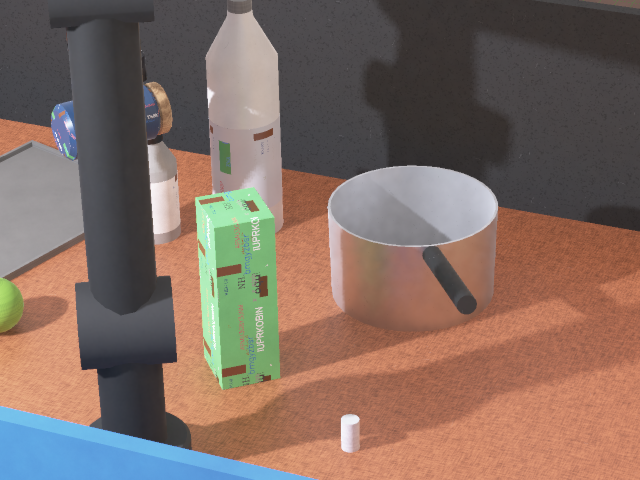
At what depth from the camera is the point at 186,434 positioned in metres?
2.16

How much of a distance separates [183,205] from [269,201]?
15.1cm

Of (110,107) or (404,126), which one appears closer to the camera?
(110,107)

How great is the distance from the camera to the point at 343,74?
279.9 centimetres

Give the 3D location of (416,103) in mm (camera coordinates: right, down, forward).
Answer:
(130, -184, 2775)

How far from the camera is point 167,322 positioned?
2.05 metres

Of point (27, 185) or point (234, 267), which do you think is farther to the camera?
point (27, 185)

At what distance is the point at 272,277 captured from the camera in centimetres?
224.8

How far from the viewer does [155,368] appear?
6.881ft

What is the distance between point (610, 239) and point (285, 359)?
0.48 meters

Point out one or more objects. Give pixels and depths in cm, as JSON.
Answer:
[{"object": "cylinder", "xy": [350, 433], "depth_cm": 217.7}, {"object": "bottle", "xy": [245, 109], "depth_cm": 250.2}]

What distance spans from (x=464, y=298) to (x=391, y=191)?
36.4 centimetres

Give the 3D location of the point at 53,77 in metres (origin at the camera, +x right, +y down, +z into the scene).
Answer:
(-0.387, -0.236, 2.995)

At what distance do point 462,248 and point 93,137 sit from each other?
55.5 cm

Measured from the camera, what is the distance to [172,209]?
2575 mm

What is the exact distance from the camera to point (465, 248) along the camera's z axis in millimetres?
2359

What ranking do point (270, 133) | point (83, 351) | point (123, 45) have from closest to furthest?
point (123, 45), point (83, 351), point (270, 133)

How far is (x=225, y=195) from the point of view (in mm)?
2257
